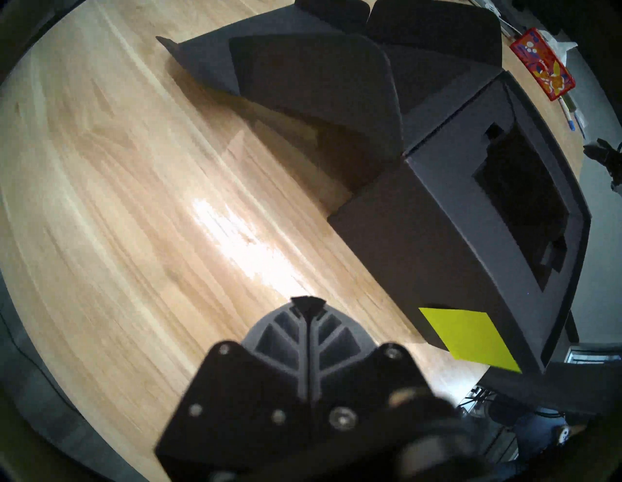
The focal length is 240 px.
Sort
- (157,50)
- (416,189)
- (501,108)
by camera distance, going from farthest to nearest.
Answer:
(157,50)
(501,108)
(416,189)

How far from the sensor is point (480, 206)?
157 mm

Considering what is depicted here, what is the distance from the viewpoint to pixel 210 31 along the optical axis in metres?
0.292

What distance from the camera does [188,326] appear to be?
0.756 ft

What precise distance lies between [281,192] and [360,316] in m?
0.174

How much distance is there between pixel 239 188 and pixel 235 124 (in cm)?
8.4

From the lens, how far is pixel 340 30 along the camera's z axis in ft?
1.002

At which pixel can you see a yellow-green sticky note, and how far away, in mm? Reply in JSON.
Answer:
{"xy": [468, 336], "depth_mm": 209}

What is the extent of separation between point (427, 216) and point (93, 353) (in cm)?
33.9

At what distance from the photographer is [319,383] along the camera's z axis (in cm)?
6.5

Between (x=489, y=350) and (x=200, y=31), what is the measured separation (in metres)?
0.534

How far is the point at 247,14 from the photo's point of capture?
313 millimetres

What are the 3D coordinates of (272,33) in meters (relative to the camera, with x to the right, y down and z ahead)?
(-0.053, -0.296, 0.299)

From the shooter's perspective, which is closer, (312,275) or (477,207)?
(477,207)

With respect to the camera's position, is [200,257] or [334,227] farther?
[334,227]

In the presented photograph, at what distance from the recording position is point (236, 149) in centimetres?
27.2

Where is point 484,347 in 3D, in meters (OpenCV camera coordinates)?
(0.166, 0.103, 0.198)

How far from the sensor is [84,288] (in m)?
0.209
